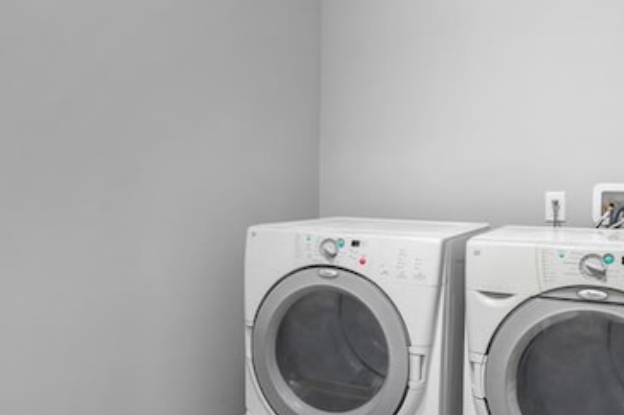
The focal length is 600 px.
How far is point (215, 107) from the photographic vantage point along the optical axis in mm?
2177

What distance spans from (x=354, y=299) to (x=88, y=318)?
2.53ft

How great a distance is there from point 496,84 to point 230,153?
1135 mm

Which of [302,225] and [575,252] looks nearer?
[575,252]

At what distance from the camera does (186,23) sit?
2022 mm

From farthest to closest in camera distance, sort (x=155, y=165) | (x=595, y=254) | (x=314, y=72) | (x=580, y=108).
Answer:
(x=314, y=72) > (x=580, y=108) > (x=155, y=165) > (x=595, y=254)

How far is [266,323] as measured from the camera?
1868 millimetres

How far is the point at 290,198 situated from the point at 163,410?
3.49 feet

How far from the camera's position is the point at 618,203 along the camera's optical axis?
2.09m

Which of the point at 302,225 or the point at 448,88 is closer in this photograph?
the point at 302,225

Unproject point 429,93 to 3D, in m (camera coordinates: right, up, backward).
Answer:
(0.51, 0.50, -2.64)

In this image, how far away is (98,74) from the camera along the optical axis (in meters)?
1.70

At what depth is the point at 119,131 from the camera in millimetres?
1771

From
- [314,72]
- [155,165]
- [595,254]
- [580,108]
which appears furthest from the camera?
[314,72]

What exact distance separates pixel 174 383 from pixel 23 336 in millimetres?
630

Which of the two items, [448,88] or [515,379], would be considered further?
[448,88]

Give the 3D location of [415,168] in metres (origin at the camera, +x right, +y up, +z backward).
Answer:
(0.46, 0.17, -2.69)

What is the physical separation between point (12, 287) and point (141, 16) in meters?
0.90

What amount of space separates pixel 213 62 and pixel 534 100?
4.20ft

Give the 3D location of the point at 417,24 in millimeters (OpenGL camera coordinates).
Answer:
(462, 807, -2657)

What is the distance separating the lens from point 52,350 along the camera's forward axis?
62.8 inches

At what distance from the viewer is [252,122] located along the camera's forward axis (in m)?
2.40

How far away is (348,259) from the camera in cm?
174
